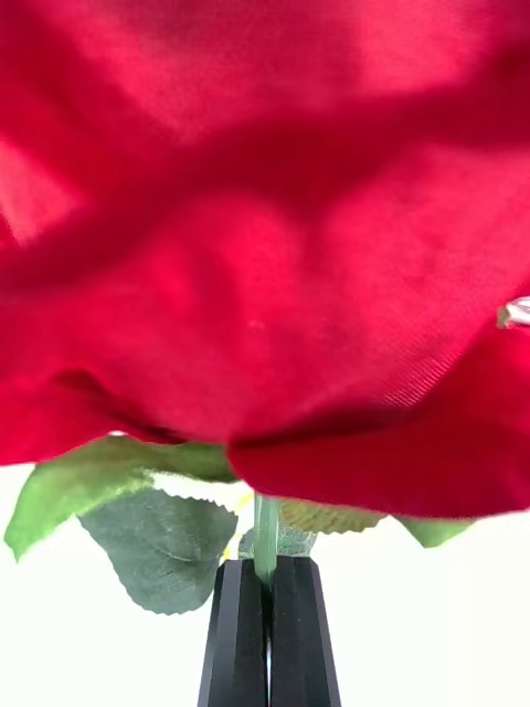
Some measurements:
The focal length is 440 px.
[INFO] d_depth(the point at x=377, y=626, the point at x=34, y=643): 7 cm
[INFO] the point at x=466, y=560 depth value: 38 cm
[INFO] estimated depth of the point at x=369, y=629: 36 cm
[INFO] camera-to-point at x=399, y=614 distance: 37 cm
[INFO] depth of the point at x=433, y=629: 38 cm
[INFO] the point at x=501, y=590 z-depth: 39 cm
